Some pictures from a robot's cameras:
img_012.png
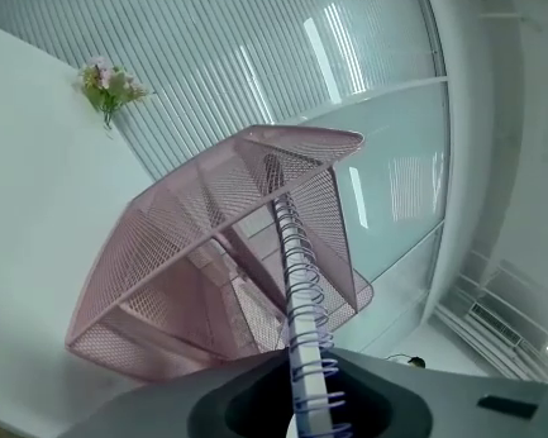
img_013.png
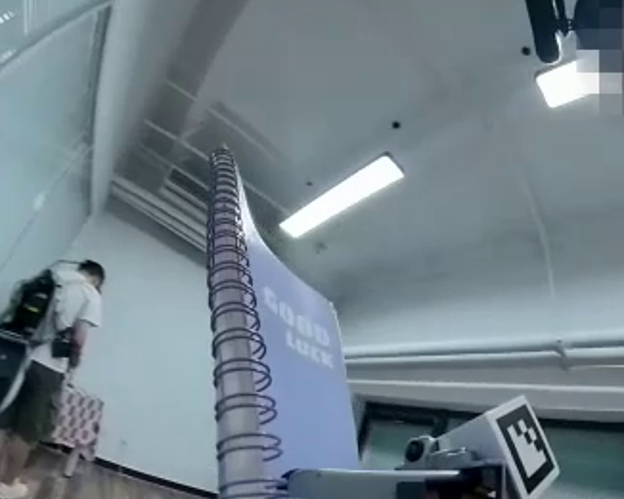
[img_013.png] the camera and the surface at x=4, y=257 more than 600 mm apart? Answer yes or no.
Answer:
Yes
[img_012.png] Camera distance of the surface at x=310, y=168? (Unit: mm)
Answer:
125
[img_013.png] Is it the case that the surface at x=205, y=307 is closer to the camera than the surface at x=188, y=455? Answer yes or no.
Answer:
No
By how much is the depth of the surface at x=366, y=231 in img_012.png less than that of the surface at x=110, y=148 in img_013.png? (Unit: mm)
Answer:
1123
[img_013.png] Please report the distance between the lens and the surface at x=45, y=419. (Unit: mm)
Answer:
941
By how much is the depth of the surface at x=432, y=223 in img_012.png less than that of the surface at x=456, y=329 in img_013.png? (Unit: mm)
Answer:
1312
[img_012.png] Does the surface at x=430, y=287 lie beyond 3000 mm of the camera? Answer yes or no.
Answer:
No
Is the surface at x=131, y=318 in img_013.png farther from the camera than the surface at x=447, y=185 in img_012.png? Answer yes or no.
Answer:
Yes
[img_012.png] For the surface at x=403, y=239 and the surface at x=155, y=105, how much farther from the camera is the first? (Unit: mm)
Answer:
639
